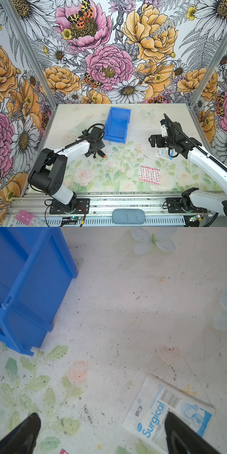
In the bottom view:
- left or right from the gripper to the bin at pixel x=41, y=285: left
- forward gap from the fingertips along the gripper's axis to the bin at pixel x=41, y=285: 0.195 m
